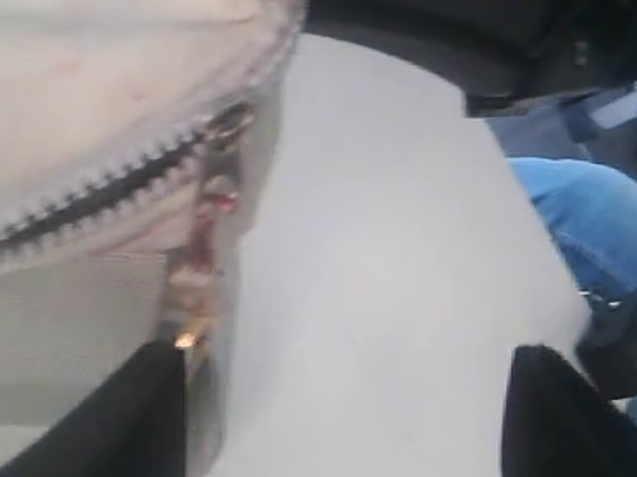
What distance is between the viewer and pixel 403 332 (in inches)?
17.83

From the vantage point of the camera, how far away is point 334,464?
39.8cm

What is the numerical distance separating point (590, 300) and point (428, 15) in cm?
46.7

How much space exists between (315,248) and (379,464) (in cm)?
11.1

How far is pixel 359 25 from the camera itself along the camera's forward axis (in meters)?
0.162

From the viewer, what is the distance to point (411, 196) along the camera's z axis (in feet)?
1.618

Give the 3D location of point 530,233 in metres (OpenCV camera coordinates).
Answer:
(0.145, -0.004, 0.563)

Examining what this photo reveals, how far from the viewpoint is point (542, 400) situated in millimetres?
102

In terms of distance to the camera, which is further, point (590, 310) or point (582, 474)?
point (590, 310)

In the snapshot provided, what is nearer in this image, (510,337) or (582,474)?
(582,474)

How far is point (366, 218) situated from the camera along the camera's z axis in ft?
1.517

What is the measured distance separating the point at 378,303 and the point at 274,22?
30.4cm

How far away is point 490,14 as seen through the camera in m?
0.154

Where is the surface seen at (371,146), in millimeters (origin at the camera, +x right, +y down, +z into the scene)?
(31, -55, 484)

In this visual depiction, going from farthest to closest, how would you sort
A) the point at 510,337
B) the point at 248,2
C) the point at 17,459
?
the point at 510,337 > the point at 248,2 > the point at 17,459

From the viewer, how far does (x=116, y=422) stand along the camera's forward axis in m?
0.092

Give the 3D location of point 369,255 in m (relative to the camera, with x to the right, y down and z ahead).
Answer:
(0.028, 0.009, 0.454)

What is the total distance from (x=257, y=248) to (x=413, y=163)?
0.460ft

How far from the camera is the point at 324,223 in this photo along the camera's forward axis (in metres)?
0.441

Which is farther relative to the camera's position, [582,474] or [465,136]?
[465,136]

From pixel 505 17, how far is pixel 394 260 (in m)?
0.318

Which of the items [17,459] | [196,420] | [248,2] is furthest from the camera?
[196,420]

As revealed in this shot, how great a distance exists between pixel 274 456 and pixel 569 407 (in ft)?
0.965
